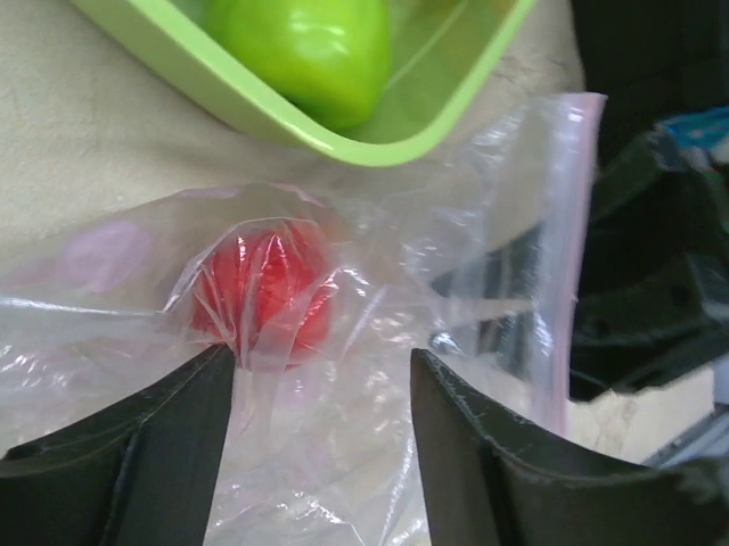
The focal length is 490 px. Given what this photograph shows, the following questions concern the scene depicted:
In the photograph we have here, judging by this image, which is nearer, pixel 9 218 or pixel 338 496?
pixel 9 218

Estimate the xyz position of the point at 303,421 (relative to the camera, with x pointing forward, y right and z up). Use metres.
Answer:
(0.248, -0.031, -0.076)

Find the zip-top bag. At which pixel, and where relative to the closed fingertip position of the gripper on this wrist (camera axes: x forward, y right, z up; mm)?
(84, 377), offset (45, -100, -17)

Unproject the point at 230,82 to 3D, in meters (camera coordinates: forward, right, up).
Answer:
(0.146, -0.040, 0.057)

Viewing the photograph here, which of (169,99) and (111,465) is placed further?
(169,99)

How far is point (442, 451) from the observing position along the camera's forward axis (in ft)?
0.332

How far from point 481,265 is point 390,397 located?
96 mm

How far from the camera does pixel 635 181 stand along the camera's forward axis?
19.2 centimetres

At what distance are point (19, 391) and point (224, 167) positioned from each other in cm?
12.5

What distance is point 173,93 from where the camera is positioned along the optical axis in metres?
0.213

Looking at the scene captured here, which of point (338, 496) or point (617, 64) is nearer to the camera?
point (338, 496)

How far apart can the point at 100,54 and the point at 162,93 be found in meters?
0.027

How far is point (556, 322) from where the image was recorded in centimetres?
20.0

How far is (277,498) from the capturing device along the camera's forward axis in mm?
240

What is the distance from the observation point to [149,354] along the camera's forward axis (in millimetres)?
208

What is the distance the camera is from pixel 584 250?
0.718ft

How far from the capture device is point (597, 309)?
0.629 ft

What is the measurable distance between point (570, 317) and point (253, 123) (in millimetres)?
145
